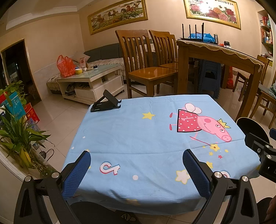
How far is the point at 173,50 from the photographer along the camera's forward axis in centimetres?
143.5

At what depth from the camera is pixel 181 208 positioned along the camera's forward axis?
6.56 inches

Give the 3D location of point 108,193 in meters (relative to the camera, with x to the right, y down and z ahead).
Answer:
(-0.066, 0.182, 0.199)

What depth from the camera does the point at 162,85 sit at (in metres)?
1.707

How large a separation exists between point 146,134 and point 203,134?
18.2 centimetres

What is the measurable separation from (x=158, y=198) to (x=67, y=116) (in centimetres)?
158.9

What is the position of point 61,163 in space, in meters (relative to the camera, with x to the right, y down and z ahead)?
(-0.672, 0.441, 0.745)

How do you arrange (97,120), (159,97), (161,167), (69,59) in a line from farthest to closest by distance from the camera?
(69,59) → (159,97) → (97,120) → (161,167)

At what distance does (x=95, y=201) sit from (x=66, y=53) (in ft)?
11.917

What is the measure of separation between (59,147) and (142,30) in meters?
1.572

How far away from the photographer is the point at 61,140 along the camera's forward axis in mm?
994

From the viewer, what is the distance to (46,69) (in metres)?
2.106

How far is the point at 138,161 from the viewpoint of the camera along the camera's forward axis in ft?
0.867

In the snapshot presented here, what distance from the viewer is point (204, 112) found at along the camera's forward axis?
15.64 inches

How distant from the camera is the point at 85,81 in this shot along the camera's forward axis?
1.223 meters

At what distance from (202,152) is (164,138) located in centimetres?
11.9

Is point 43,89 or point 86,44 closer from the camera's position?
point 43,89

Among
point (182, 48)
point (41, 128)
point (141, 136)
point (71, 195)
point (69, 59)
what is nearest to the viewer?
point (71, 195)

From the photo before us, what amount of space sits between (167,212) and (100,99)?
1.594ft

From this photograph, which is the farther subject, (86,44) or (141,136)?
(86,44)

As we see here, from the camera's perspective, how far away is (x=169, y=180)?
21.1 cm

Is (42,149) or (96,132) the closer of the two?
(96,132)

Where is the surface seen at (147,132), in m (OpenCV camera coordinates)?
(0.032, 0.064, 0.349)
